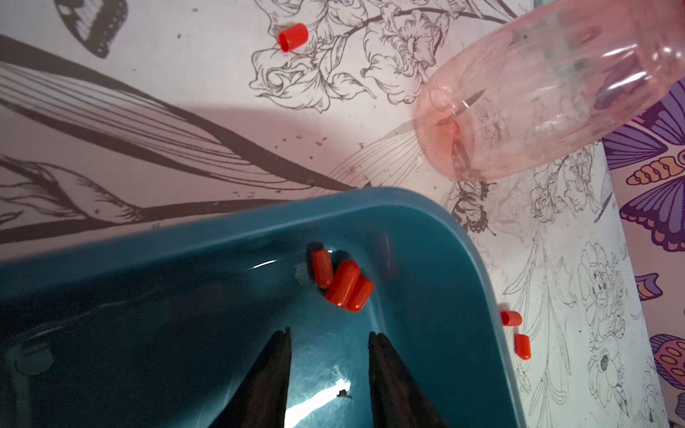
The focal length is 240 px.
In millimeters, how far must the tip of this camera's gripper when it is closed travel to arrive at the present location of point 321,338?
32

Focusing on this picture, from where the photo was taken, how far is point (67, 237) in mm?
89

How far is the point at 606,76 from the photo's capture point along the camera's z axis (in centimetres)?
10.6

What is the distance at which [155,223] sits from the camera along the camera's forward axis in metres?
0.102

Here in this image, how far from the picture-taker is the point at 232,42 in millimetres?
126

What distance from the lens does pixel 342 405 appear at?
0.412ft

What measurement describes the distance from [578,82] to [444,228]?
100 millimetres

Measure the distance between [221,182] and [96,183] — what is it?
45 millimetres

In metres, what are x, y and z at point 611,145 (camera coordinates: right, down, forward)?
(0.453, -0.097, 0.385)

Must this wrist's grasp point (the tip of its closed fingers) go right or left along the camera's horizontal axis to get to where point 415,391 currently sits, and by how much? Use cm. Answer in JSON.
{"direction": "right", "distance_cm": 2.3}

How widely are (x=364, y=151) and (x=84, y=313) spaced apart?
0.488 feet

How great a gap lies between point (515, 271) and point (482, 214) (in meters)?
0.064

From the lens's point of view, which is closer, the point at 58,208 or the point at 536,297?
the point at 58,208

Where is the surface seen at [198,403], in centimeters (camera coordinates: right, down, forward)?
(-5.4, 7.4, 9.8)

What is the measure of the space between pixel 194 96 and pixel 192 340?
10.2 cm

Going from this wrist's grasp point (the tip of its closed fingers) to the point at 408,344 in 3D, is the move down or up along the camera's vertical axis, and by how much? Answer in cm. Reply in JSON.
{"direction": "down", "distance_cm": 1.8}

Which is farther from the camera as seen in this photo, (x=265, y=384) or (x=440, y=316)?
(x=440, y=316)

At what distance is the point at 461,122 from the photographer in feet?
0.499

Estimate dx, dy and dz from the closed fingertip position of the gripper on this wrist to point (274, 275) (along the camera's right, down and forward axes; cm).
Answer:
(-2.7, -2.1, 2.2)

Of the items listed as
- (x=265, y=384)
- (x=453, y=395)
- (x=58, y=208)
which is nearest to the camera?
(x=265, y=384)

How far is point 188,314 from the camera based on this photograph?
10.0 cm

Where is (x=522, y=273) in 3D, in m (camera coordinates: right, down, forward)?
(0.180, 0.056, 0.224)

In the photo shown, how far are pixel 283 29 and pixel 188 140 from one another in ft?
0.275

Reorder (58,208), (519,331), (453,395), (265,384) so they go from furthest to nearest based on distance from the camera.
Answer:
(519,331)
(453,395)
(58,208)
(265,384)

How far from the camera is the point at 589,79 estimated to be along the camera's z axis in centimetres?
10.8

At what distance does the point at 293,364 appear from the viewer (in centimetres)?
11.7

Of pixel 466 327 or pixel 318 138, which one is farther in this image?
pixel 318 138
